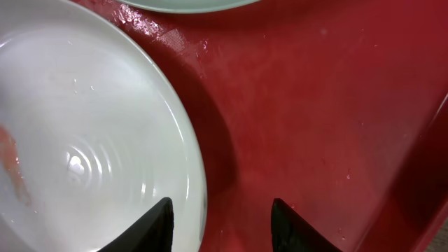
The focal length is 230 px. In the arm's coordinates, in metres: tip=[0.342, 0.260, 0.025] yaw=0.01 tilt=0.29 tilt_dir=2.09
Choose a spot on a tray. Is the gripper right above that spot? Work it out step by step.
Tray: pixel (322, 105)
Going straight down, the gripper lands at: (229, 179)
Gap right in the picture ≈ 0.044 m
Gap up in the picture ≈ 0.042 m
Picture right, in the arm's axes = (cos(yaw), sin(yaw)) = (cos(0.01), sin(0.01)) = (1.000, 0.010)
Picture up, in the arm's axes = (-sin(yaw), cos(yaw)) = (-0.010, 1.000)
Move = gap right * picture right + gap up * picture up = 0.044 * (1.000, 0.010) + 0.042 * (-0.010, 1.000) = (0.044, 0.042) m
New position = tip + move = (0.342, 0.260) + (0.044, 0.042) = (0.386, 0.302) m
Distance to move = sqrt(0.044^2 + 0.042^2) = 0.061 m
Lined up (within 0.02 m)? 0.061 >= 0.02, so no
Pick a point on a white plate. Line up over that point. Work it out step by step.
White plate: pixel (85, 126)
Going straight down, the gripper lands at: (229, 179)
Gap right in the picture ≈ -0.081 m
Gap up in the picture ≈ 0.028 m
Picture right, in the arm's axes = (cos(yaw), sin(yaw)) = (cos(0.01), sin(0.01)) = (1.000, 0.010)
Picture up, in the arm's axes = (-sin(yaw), cos(yaw)) = (-0.010, 1.000)
Move = gap right * picture right + gap up * picture up = -0.081 * (1.000, 0.010) + 0.028 * (-0.010, 1.000) = (-0.081, 0.027) m
New position = tip + move = (0.342, 0.260) + (-0.081, 0.027) = (0.261, 0.287) m
Distance to move = sqrt((-0.081)^2 + 0.027^2) = 0.085 m
Lined up to begin with (within 0.02 m)? 0.085 >= 0.02, so no
